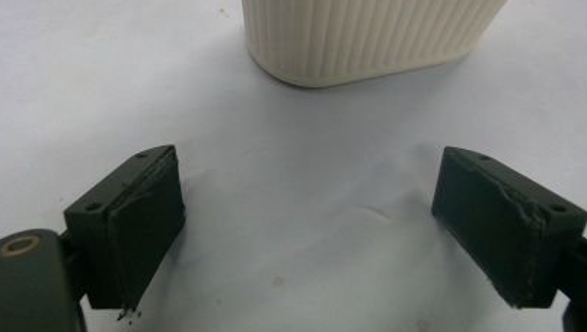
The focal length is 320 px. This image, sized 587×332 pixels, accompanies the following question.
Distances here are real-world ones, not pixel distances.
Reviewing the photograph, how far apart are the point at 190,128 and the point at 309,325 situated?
75mm

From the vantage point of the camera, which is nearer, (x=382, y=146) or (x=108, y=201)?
(x=108, y=201)

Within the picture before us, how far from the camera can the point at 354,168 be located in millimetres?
108

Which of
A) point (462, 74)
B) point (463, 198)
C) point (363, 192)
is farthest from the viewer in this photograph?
point (462, 74)

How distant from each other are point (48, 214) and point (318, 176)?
86 millimetres

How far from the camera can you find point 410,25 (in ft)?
0.343

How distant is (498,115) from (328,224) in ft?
0.260

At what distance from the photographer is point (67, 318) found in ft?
0.142

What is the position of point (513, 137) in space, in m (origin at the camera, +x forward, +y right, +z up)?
(0.116, 0.080, 0.010)

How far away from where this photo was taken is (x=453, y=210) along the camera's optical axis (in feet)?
0.278

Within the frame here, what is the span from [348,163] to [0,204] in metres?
0.113

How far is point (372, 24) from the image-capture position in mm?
99

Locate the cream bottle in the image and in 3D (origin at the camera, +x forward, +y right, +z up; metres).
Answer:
(373,38), at (0.105, 0.026, 0.042)

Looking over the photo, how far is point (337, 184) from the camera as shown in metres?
0.105

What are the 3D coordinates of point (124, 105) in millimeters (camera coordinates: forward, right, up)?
(114, -62, 22)

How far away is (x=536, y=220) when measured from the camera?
6.1 centimetres

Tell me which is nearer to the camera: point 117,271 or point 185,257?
point 117,271

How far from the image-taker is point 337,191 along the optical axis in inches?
4.10
